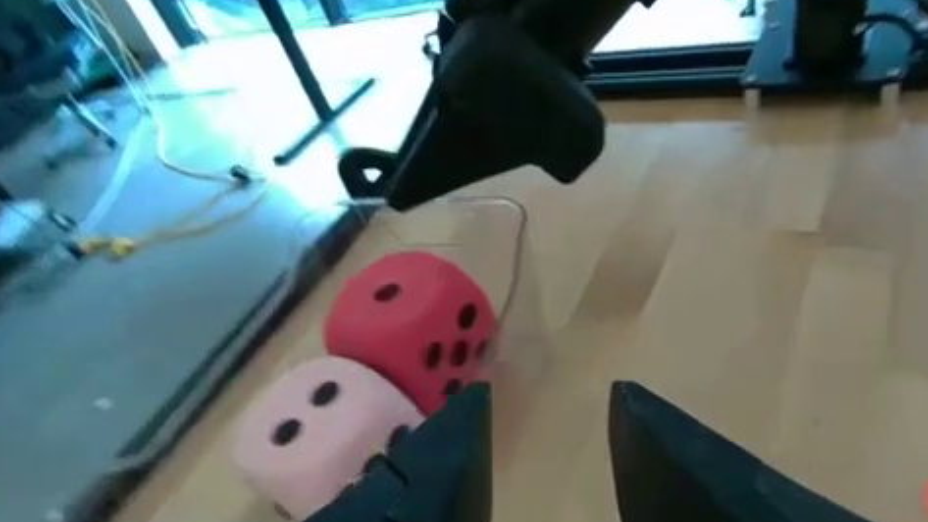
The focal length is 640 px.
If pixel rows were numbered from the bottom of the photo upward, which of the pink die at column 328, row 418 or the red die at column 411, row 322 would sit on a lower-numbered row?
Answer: The pink die
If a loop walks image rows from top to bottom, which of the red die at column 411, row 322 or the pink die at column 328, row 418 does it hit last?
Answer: The pink die
